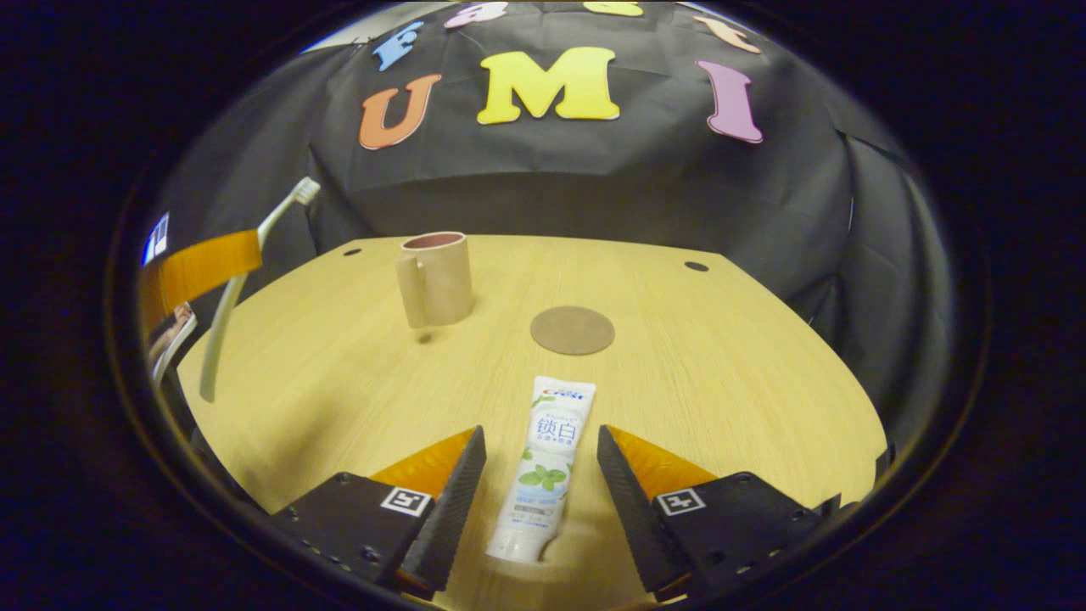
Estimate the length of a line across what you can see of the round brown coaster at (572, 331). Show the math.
True size: about 9.6 cm
Edges: (530, 330), (614, 330)
Size in the image = 614 - 530 = 84 px
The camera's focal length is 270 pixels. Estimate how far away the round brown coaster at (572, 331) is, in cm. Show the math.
Distance from the camera = focal length * true size / size in the image = 270 * 9.6 / 84 = 30.9 cm
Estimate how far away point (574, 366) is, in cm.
25.3
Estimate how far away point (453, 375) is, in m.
0.23
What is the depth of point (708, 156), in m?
0.43
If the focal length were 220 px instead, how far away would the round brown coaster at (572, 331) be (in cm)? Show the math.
Distance from the camera = focal length * true size / size in the image = 220 * 9.6 / 84 = 25.1 cm
